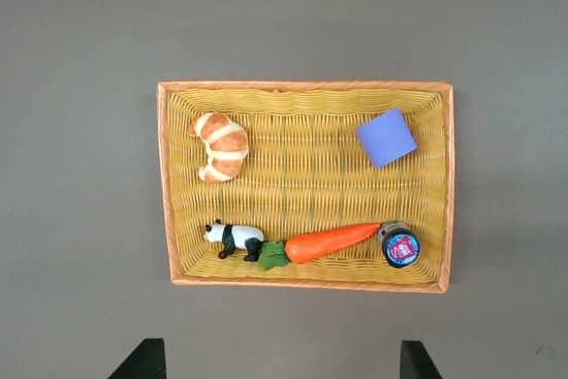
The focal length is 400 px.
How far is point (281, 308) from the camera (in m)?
0.634
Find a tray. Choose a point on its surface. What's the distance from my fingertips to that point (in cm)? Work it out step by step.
Where the fingertips would meet: at (282, 364), depth ≈ 16.4 cm
Tray: at (443, 187), depth ≈ 53.7 cm
Forward = object depth − fingertip depth = 53.7 − 16.4 = 37.3 cm
Right of the fingertips ≈ 19.2 cm
Down from the fingertips ≈ -9.7 cm
Straight-line distance = √(forward² + right² + down²) = √(37.3² + 19.2² + (-9.7)²) = 43.1 cm
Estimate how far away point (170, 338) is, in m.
0.653
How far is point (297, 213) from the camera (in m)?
0.608
